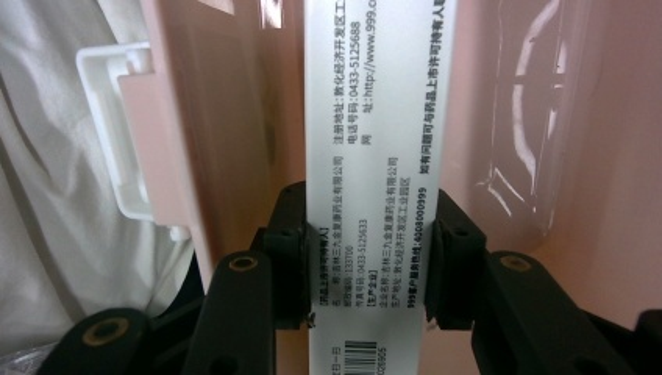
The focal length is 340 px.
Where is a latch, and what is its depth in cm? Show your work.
Position in the image: (117, 133)
Opposite edges: (112, 46), (115, 196)
Size in pixels = sqrt((115 - 112)^2 + (196 - 46)^2) = 150 px
Actual size: about 4.1 cm
Depth = focal length * actual size / size in pixels = 340 * 4.1 / 150 = 9.3 cm
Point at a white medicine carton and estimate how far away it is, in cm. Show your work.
Position in the image: (367, 117)
Opposite edges: (306, 187), (437, 187)
Size in pixels = 437 - 306 = 131 px
Actual size: about 3.0 cm
Depth = focal length * actual size / size in pixels = 340 * 3.0 / 131 = 7.8 cm
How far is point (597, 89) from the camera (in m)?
0.172
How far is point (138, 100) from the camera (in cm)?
6.5
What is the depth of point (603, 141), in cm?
18.0
